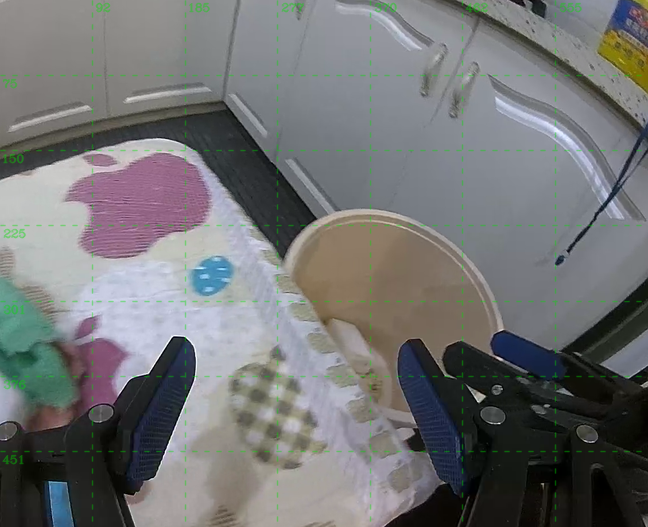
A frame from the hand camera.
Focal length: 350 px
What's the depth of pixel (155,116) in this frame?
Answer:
Around 116.1 centimetres.
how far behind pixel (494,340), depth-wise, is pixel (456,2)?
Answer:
Around 21.5 centimetres deeper.
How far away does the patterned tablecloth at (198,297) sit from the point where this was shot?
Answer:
Approximately 22.6 centimetres.
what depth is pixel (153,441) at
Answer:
That's 7.4 centimetres.
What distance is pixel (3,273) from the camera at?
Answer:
Close to 18.3 centimetres.
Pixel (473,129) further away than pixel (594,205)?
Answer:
yes
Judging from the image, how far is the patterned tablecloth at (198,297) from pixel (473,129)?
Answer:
roughly 50.9 centimetres
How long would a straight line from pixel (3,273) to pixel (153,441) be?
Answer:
It comes to 22.8 centimetres.
